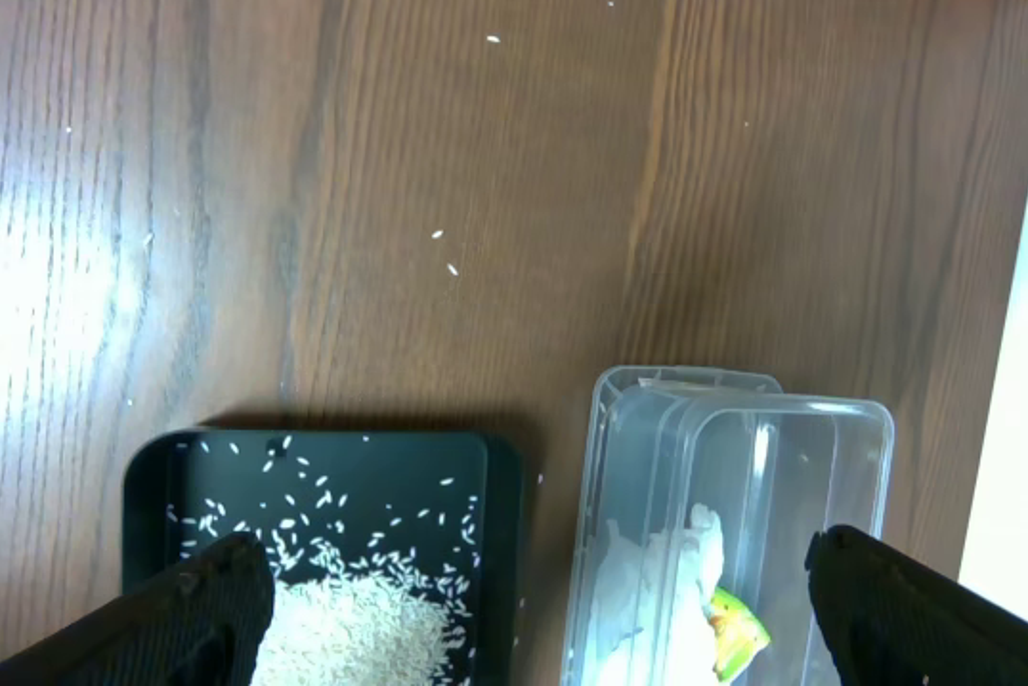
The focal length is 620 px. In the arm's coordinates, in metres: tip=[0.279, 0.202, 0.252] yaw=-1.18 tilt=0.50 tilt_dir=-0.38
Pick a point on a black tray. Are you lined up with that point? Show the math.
Black tray: pixel (385, 467)
Going straight down, the gripper lands at: (363, 354)
Offset right in the picture: about 0.010 m
Offset up in the picture: about -0.063 m
Picture right, in the arm's axes = (cos(yaw), sin(yaw)) = (cos(-1.18), sin(-1.18)) = (0.381, -0.925)
Picture up, in the arm's axes = (-sin(yaw), cos(yaw)) = (0.925, 0.381)
Move = offset right * picture right + offset up * picture up = 0.010 * (0.381, -0.925) + (-0.063) * (0.925, 0.381) = (-0.054, -0.033) m
Target = tip + move = (0.279, 0.202) + (-0.054, -0.033) = (0.225, 0.169) m
Length of the move = sqrt((-0.054)^2 + (-0.033)^2) = 0.063 m
Lined up (within 0.02 m)? 0.063 >= 0.02, so no
